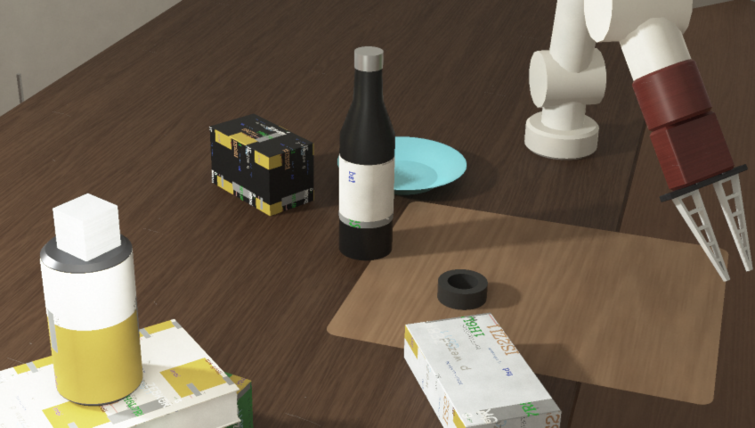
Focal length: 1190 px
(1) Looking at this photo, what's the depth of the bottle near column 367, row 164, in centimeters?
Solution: 126 centimetres.
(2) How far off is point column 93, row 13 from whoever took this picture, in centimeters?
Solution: 345 centimetres.
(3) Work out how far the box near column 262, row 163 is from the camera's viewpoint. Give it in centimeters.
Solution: 138 centimetres.
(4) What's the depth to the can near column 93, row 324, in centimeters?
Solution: 86 centimetres.
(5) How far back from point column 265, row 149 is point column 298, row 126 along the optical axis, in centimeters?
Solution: 26 centimetres.
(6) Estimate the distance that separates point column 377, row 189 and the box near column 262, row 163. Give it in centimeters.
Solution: 17 centimetres.
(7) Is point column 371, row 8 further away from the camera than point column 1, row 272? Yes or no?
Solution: Yes.
